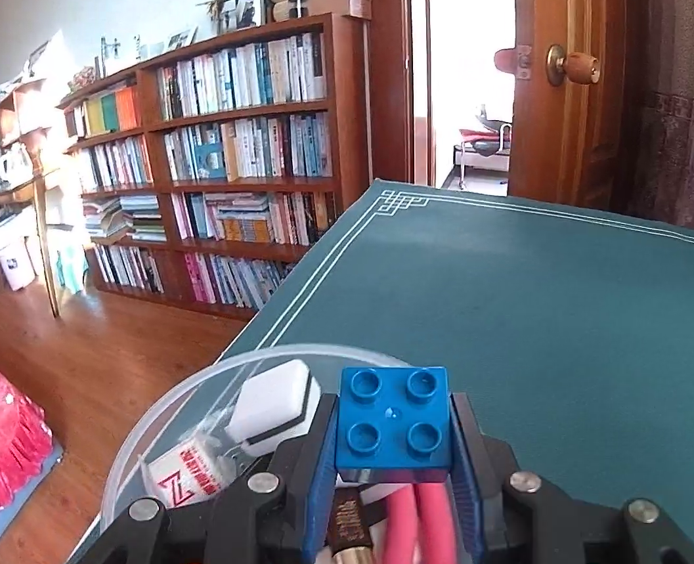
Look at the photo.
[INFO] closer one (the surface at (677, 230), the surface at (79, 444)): the surface at (677, 230)
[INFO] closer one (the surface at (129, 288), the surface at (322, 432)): the surface at (322, 432)
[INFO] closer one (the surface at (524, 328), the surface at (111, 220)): the surface at (524, 328)
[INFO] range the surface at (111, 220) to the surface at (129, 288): 39.5 centimetres
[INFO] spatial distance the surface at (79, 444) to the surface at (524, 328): 139.2 centimetres
